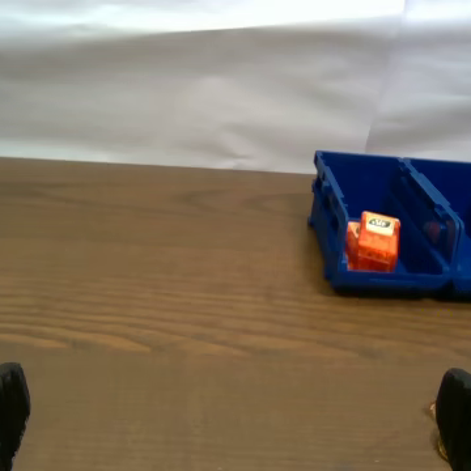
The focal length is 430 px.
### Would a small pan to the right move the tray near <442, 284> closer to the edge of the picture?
no

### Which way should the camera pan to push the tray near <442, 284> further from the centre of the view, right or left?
left

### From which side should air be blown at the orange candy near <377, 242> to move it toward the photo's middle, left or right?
right

